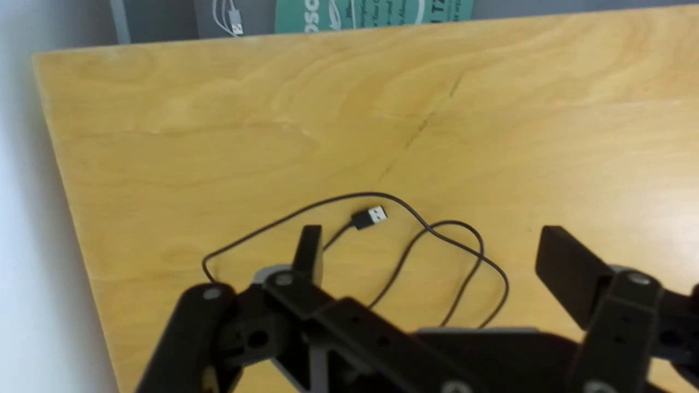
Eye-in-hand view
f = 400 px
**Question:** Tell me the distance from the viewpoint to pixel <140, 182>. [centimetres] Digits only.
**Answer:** 34.8

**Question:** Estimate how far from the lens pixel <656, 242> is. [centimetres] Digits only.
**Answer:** 33.6

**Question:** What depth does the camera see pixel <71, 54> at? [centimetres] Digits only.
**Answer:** 32.1

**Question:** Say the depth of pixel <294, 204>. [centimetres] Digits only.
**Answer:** 34.7

